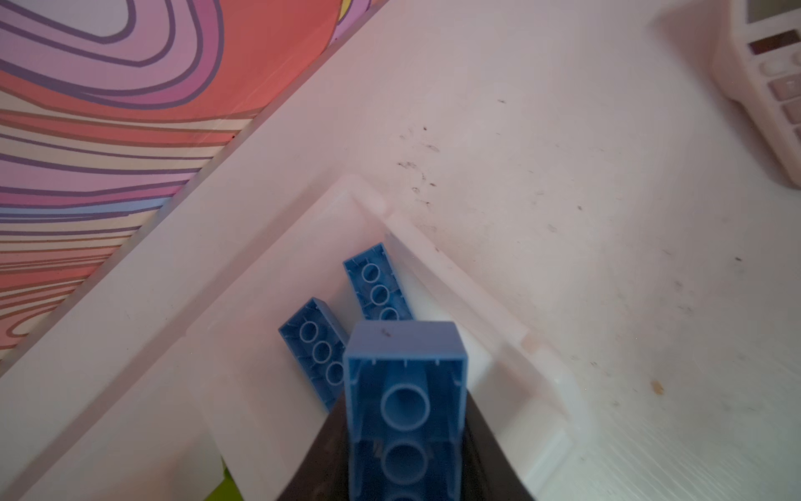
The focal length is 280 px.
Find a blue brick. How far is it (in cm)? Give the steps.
Position in the image: (404, 360)
Opposite edges: (347, 410), (464, 410)
Span in pixels = 464 - 347 = 117 px
True span ~ 3.0 cm
Depth = focal length * true span / span in pixels = 280 * 3.0 / 117 = 7.2 cm
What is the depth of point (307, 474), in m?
0.061
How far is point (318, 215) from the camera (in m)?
0.157
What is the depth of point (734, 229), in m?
0.190
